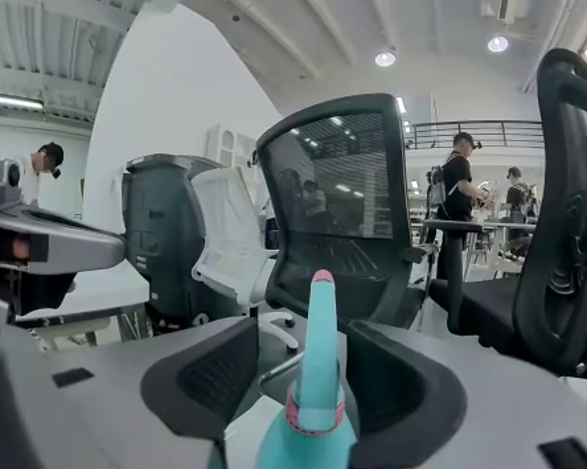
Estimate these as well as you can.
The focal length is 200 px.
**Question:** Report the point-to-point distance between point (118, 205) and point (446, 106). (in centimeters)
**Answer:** Roughly 606.3 cm in a straight line.

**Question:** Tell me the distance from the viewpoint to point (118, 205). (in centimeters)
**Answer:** Maybe 46.0 cm.

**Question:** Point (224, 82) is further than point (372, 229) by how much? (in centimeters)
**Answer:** My estimate is 197.9 cm.

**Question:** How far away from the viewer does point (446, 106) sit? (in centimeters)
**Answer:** Point (446, 106) sits about 359.7 cm away.

